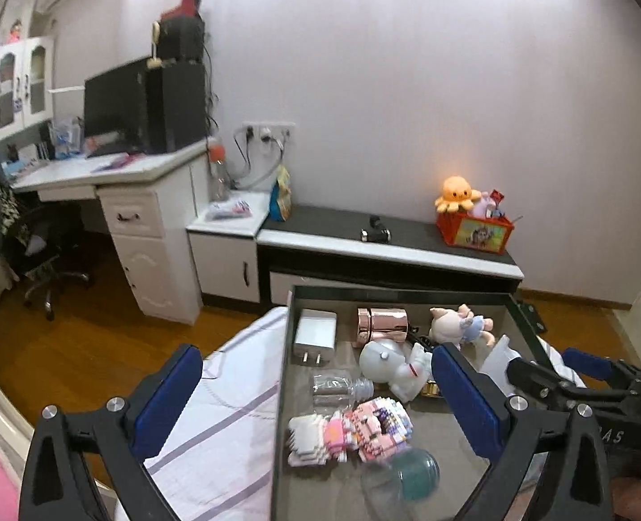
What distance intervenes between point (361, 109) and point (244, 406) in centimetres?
118.4

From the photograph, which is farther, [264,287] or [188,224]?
[264,287]

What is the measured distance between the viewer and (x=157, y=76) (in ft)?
2.35

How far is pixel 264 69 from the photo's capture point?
3.241 ft

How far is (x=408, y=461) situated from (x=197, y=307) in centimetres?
126.0

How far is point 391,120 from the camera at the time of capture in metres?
1.08

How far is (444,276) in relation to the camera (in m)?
1.05

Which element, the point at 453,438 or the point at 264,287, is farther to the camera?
the point at 264,287

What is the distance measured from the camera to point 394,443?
0.585 ft

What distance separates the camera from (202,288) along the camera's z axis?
1215 millimetres

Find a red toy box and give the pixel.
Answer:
(475,230)

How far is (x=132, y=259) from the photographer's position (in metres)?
0.95

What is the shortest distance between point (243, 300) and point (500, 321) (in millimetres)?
1105

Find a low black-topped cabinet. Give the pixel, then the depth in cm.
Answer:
(391, 247), 107.4 cm

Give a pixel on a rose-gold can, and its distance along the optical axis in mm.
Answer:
(381, 326), 264 mm

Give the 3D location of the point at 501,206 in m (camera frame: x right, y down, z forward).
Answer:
(0.965, -0.293, 1.221)

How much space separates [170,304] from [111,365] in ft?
1.37

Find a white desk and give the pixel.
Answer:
(110, 175)

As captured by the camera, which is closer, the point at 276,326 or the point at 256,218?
the point at 276,326

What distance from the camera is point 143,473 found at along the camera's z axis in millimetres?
38

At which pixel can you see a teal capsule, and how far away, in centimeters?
(412,467), 13.3 centimeters

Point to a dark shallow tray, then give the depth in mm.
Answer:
(402, 293), 291 mm

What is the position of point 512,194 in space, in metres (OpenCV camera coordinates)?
(1.019, -0.354, 1.176)
